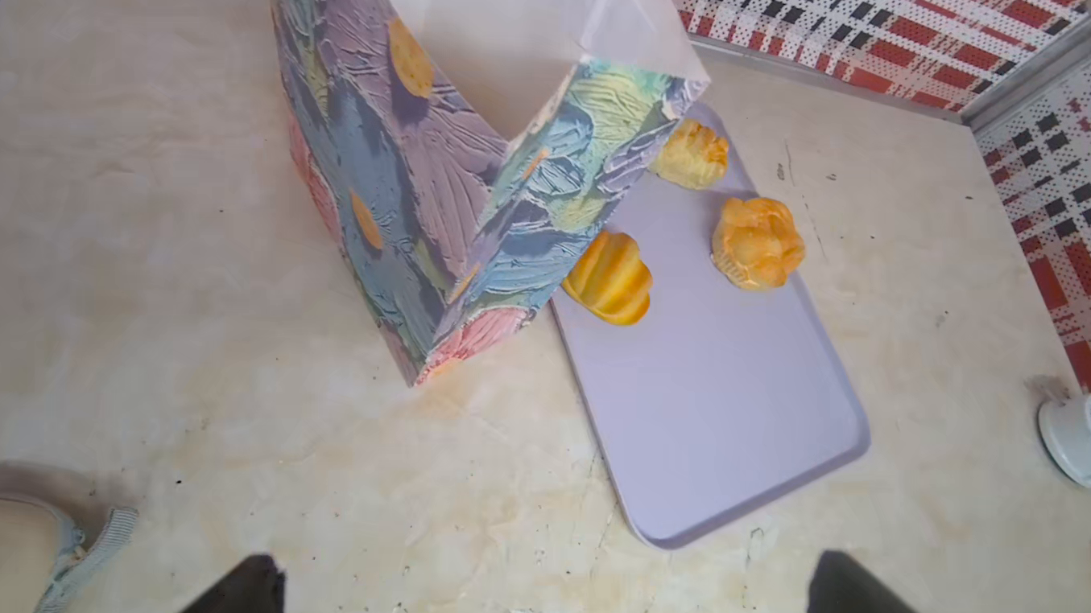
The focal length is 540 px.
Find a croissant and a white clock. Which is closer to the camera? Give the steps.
Croissant: pixel (611, 277), depth ≈ 44.1 cm
White clock: pixel (1090, 441), depth ≈ 54.6 cm
Comparison: 44.1 < 54.6
Closer to the camera: croissant
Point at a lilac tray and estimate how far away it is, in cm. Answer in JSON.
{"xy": [724, 402], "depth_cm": 47.6}
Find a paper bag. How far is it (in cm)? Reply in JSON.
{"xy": [422, 151], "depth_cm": 22.4}
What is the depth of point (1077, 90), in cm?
72.7
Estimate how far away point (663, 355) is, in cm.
47.5
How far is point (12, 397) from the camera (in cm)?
32.6
